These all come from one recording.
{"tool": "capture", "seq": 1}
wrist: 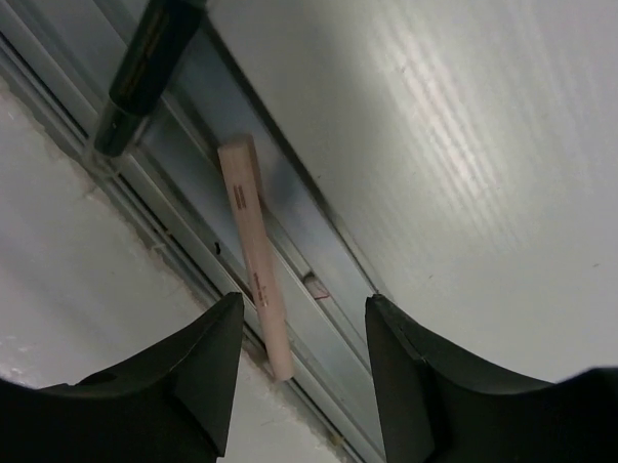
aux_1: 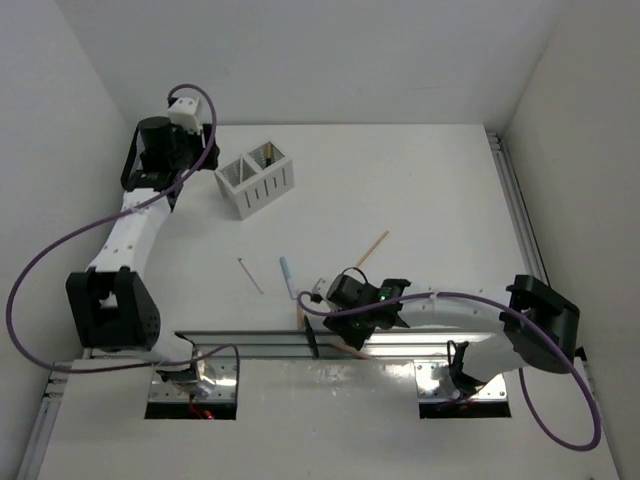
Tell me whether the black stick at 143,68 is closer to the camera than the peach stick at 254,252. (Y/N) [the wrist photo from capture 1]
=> Y
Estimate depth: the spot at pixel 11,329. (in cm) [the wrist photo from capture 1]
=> 20 centimetres
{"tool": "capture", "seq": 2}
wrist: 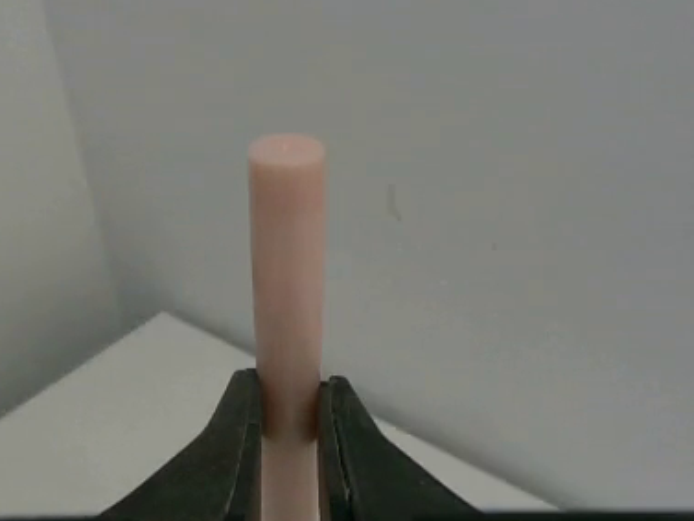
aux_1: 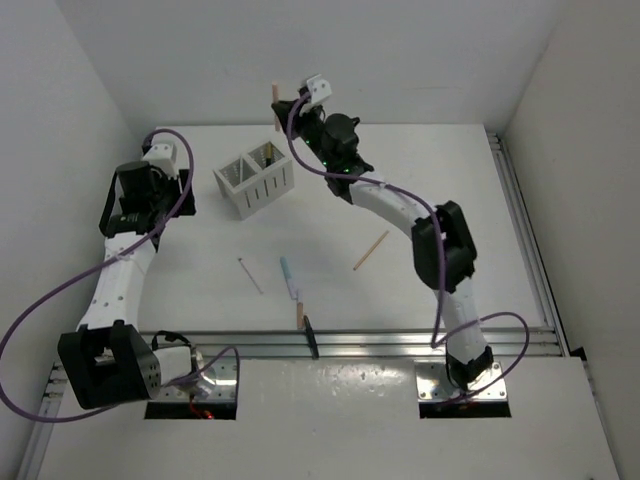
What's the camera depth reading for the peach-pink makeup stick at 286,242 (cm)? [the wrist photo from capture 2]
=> 12 centimetres
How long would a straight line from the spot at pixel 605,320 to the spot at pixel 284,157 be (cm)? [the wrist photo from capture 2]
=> 37 centimetres
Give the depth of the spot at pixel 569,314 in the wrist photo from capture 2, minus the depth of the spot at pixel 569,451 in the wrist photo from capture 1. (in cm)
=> 41 centimetres
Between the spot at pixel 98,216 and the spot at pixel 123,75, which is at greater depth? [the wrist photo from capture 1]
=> the spot at pixel 98,216
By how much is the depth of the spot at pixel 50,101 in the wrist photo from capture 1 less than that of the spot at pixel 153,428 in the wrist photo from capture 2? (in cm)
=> 45 centimetres
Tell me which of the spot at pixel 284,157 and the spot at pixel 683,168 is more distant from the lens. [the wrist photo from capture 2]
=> the spot at pixel 683,168
